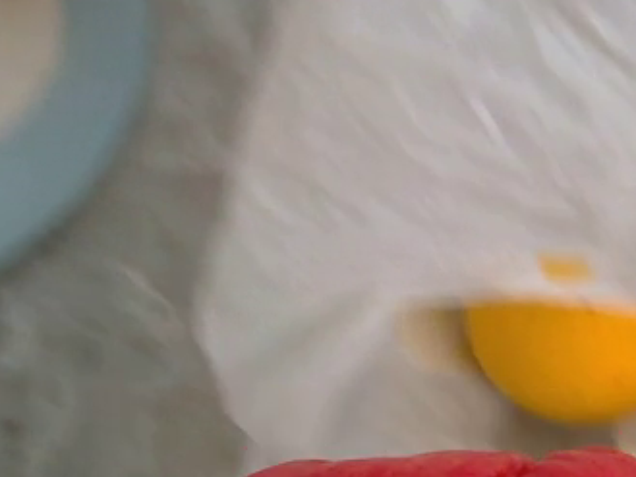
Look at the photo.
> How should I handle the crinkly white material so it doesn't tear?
Lift it gently, without tugging.
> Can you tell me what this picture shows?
A slightly blurry close view of a mottled grey surface with a crinkled white sheet or bag, a rounded orange-yellow object partly covered by it, part of a round blue-rimmed item, and something red along the bottom edge.
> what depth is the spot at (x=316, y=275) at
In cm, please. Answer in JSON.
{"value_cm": 16.0}
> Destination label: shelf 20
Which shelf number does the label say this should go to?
It should go to shelf 20.
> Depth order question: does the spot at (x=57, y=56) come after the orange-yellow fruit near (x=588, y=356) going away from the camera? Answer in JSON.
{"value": true}
